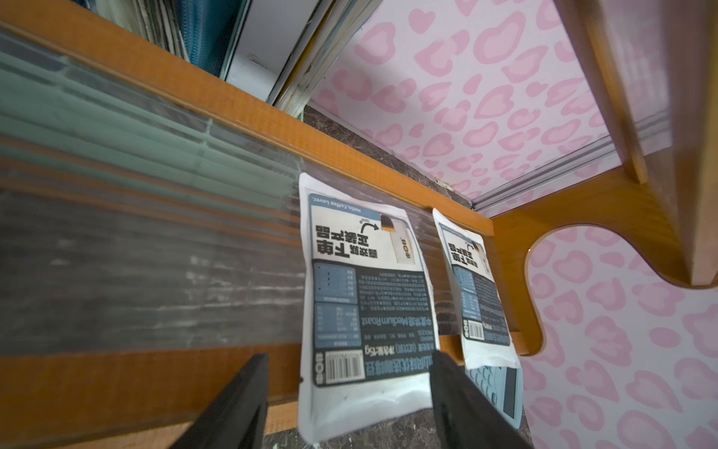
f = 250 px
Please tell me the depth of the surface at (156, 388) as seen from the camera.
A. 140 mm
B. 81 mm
B.
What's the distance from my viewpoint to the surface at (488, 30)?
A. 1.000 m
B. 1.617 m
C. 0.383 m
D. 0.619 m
C.
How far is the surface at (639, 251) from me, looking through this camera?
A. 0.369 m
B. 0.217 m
B.
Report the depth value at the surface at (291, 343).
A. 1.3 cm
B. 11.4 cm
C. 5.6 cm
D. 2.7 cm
B.
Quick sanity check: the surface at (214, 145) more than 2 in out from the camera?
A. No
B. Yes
B.
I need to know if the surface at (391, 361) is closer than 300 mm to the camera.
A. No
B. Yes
B.
